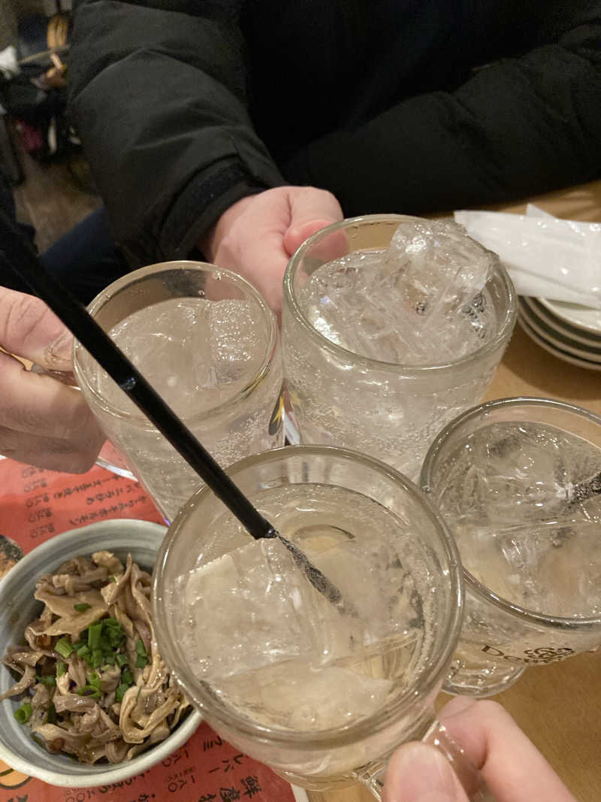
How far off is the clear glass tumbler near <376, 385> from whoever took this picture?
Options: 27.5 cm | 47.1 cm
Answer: 27.5 cm
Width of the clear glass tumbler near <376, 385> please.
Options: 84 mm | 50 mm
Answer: 84 mm
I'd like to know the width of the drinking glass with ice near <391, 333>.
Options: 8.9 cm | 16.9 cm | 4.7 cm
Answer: 8.9 cm
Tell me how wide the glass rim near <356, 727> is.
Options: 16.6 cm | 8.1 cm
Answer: 8.1 cm
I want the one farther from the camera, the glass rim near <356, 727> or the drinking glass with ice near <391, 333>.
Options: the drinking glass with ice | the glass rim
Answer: the drinking glass with ice
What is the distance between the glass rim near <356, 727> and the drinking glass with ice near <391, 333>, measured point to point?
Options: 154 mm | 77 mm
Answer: 154 mm
